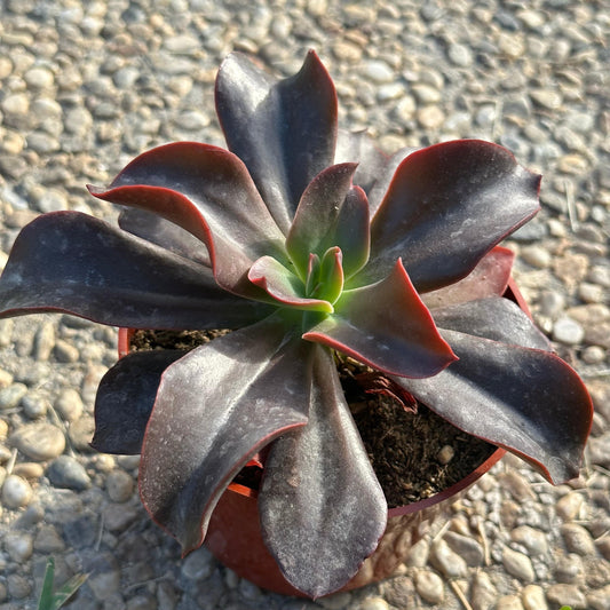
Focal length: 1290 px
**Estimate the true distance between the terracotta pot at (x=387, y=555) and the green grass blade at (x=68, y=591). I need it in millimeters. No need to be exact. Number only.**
108

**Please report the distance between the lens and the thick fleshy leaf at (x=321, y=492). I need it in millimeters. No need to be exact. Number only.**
355

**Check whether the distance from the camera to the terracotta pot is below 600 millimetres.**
yes

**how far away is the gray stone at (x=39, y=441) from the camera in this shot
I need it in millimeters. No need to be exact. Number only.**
477

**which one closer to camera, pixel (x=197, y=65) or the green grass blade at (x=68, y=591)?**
green grass blade at (x=68, y=591)

